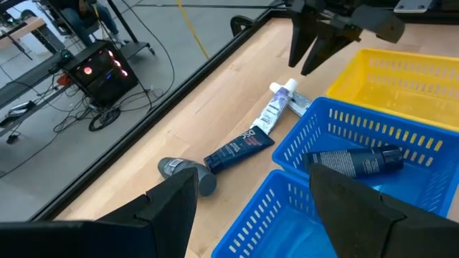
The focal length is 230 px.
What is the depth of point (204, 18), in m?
3.180
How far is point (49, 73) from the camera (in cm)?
217.7
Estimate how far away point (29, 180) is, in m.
1.969
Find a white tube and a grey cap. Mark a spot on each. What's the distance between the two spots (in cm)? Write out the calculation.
White tube: at (276, 112), depth ~ 35.9 cm
Grey cap: at (207, 183), depth ~ 29.8 cm
Offset across the image ~ 13.9 cm
Depth offset = 35.9 - 29.8 = 6.1 cm
Distance = sqrt(offset across the image**2 + depth offset**2) = sqrt(13.9**2 + 6.1**2) = 15.2 cm
